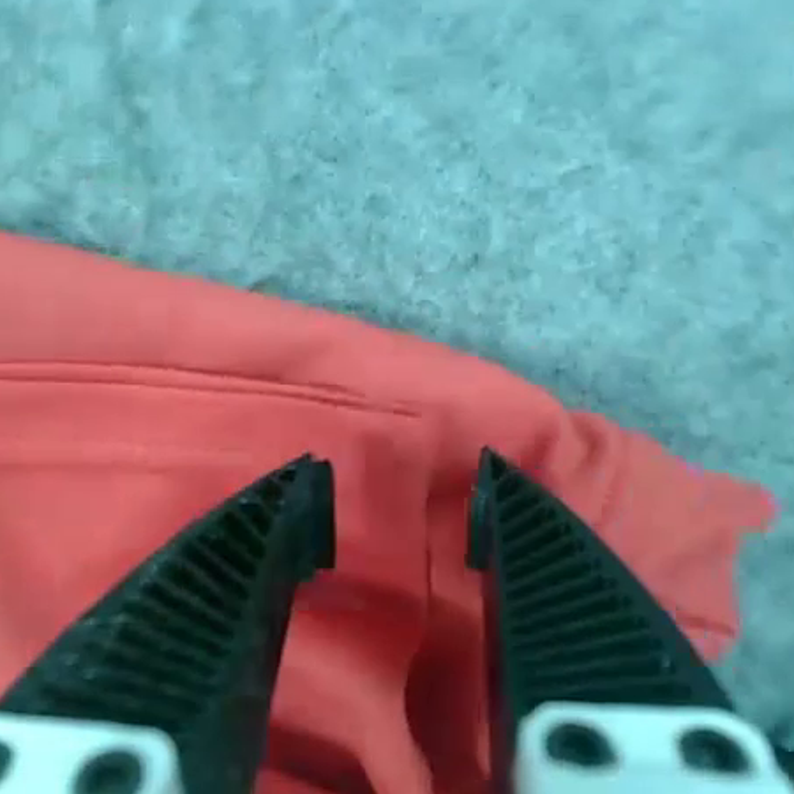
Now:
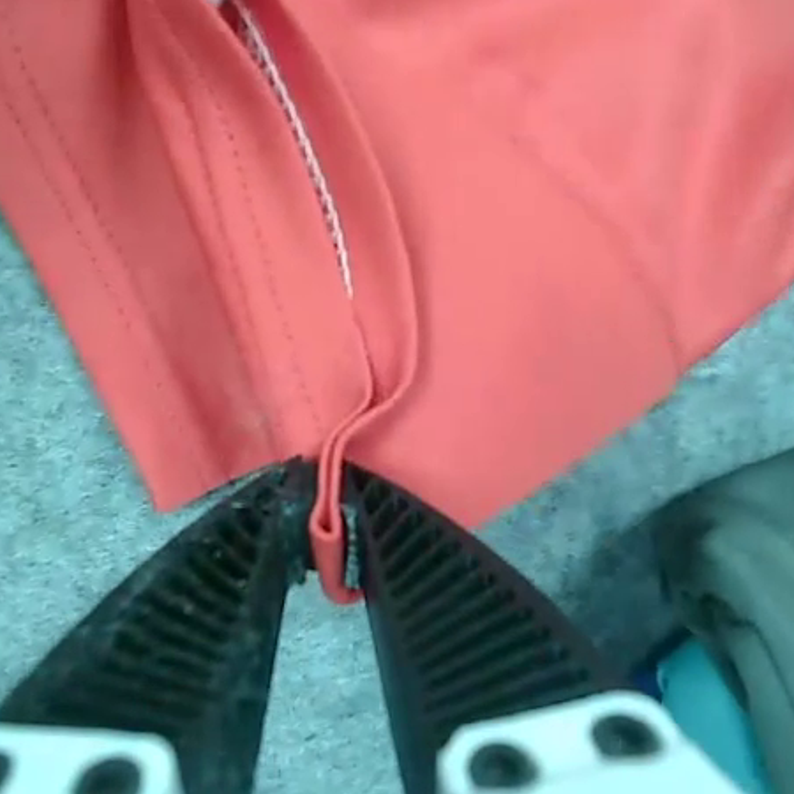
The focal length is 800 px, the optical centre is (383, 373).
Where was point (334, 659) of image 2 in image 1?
out of view
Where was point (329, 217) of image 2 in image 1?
hidden
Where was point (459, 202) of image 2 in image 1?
hidden
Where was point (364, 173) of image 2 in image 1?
hidden
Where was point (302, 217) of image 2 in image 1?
hidden
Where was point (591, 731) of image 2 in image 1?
on the gripper
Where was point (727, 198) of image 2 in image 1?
hidden
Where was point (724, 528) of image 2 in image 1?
out of view
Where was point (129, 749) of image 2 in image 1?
on the gripper
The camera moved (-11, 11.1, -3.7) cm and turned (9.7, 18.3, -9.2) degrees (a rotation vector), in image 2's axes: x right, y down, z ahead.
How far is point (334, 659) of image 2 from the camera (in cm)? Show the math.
Match in image 1: out of view, so can't triangulate
Estimated depth: about 20.9 cm
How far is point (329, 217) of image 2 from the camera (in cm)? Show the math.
Match in image 1: hidden, so can't triangulate
Estimated depth: about 15.2 cm
